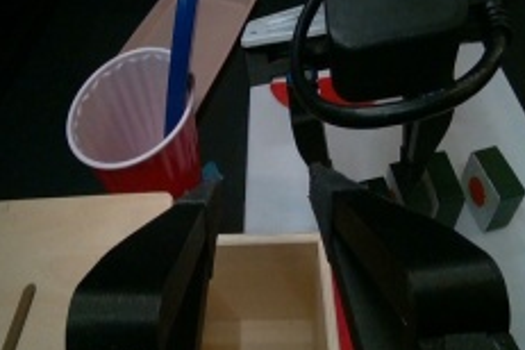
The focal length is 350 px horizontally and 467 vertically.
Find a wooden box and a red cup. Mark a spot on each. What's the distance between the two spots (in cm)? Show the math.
Wooden box: at (271, 344), depth ≈ 24.1 cm
Red cup: at (114, 123), depth ≈ 29.0 cm
Offset in the image plane ≈ 17.1 cm
Depth offset = 29.0 − 24.1 = 4.9 cm
Distance = √(offset in the image plane² + depth offset²) = √(17.1² + 4.9²) = 17.8 cm
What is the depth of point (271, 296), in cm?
22.9
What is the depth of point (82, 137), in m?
0.250
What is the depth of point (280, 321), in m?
0.248
